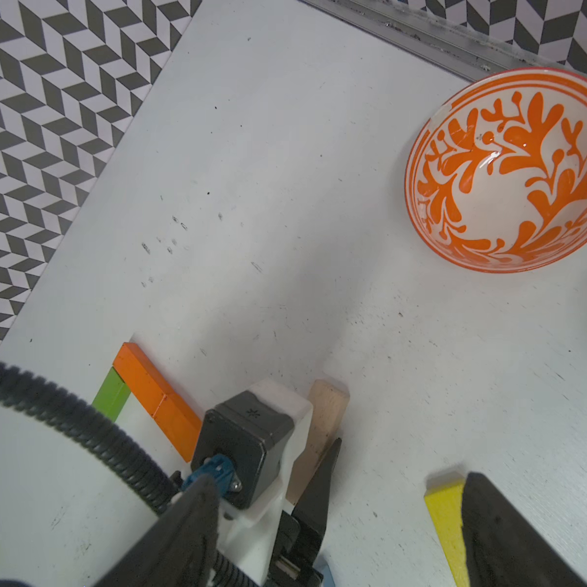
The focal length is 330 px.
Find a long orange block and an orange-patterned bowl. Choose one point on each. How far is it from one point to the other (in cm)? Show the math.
Long orange block: pixel (157, 395), depth ~ 32.3 cm
Orange-patterned bowl: pixel (439, 153), depth ~ 23.8 cm
Difference in the image plane ~ 30.8 cm
Depth difference = 32.3 - 23.8 = 8.5 cm
Distance = sqrt(difference in the image plane**2 + depth difference**2) = sqrt(30.8**2 + 8.5**2) = 32.0 cm
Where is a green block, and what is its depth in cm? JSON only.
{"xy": [112, 398], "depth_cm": 35.1}
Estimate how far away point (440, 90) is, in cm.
26.9
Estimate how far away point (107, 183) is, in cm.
43.8
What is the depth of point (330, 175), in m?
0.297
